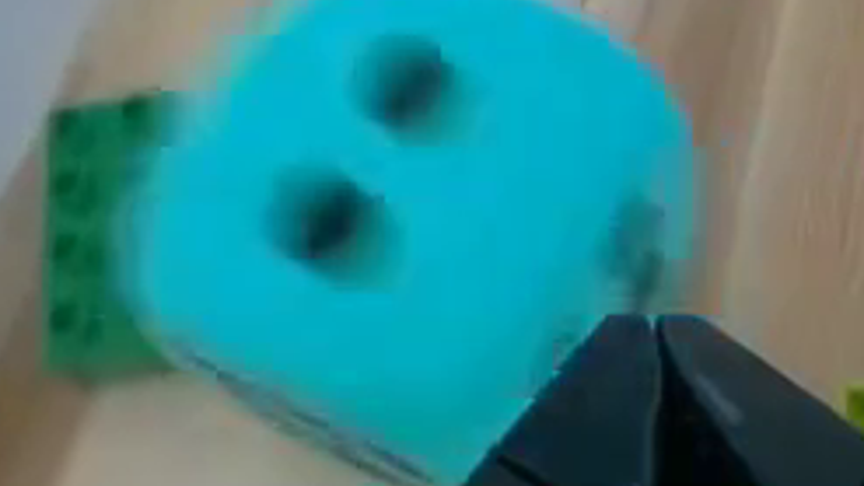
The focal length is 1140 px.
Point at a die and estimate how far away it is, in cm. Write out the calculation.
Pixel: (418, 194)
Opposite edges: (239, 390), (598, 31)
Span in pixels = √((598 - 239)² + (390 - 31)²) = 508 px
Real span ≈ 8.3 cm
Depth = focal length × real span / span in pixels = 1140 × 8.3 / 508 = 18.6 cm
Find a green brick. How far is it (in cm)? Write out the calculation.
Pixel: (106, 131)
Opposite edges: (101, 380), (113, 104)
Span in pixels = √((113 - 101)² + (380 - 104)²) = 276 px
Real span ≈ 6.4 cm
Depth = focal length × real span / span in pixels = 1140 × 6.4 / 276 = 26.4 cm
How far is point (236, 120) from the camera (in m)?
0.188
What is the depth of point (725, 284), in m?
0.258
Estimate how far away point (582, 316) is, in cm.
18.7
